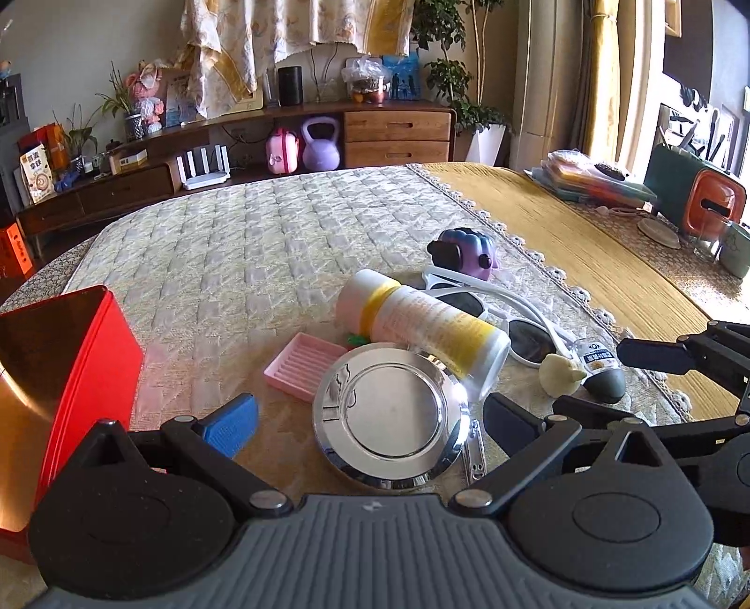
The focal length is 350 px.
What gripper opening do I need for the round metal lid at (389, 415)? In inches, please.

I'd say 2.9 in.

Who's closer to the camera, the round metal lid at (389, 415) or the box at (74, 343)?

The round metal lid, by the look of it.

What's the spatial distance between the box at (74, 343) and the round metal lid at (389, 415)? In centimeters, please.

Somewhere around 25.7 cm.

